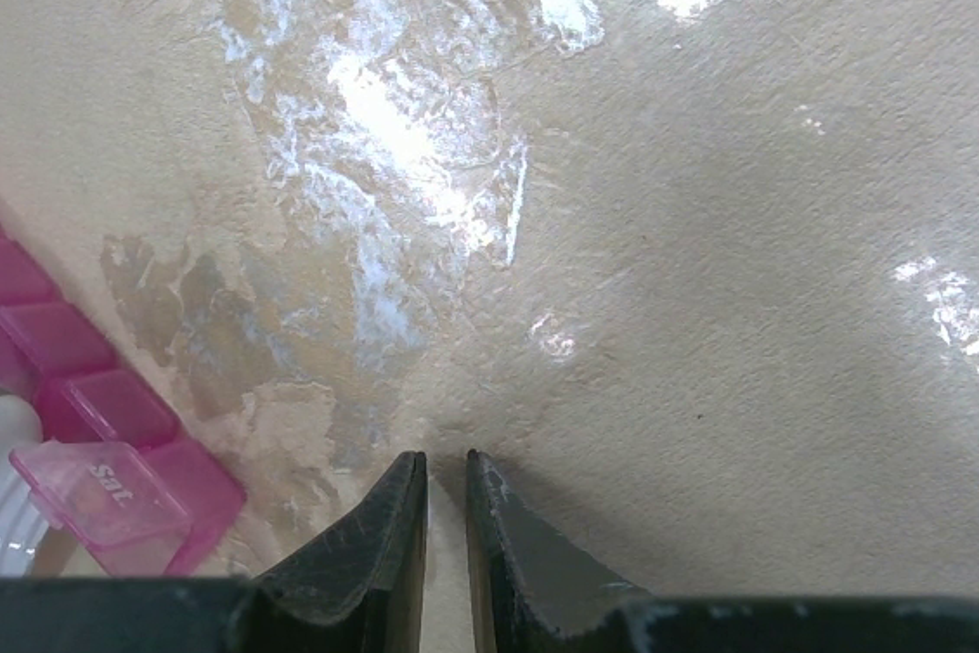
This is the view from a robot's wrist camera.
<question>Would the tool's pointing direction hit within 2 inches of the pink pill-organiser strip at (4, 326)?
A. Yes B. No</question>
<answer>B. No</answer>
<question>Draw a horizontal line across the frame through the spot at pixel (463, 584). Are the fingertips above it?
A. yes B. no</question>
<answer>A. yes</answer>
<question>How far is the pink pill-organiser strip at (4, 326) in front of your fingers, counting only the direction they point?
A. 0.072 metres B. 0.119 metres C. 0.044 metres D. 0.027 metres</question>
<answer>C. 0.044 metres</answer>
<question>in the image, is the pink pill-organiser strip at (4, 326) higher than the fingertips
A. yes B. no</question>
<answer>A. yes</answer>
